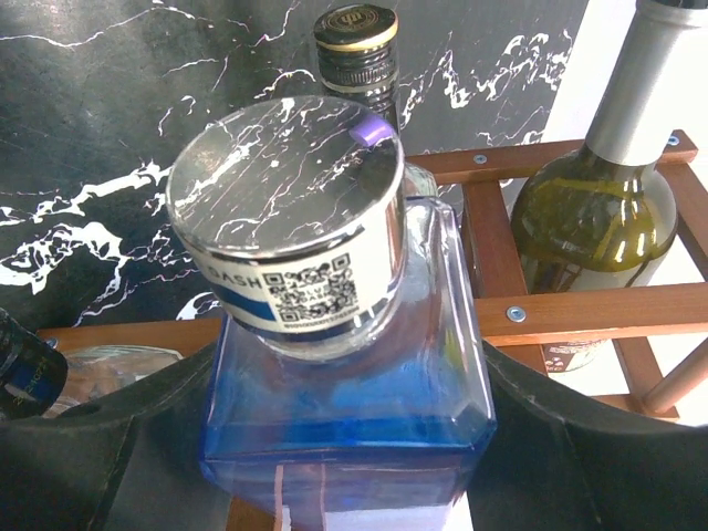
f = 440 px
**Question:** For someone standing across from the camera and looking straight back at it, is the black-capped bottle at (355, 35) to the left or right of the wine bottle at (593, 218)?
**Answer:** right

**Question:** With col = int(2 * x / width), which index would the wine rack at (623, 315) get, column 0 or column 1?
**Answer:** column 1

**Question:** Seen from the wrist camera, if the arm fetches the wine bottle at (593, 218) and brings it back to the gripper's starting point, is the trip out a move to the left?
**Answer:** no

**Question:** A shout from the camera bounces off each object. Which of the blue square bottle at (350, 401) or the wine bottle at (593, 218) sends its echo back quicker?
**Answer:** the blue square bottle

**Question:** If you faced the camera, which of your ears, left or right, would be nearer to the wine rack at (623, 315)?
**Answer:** left

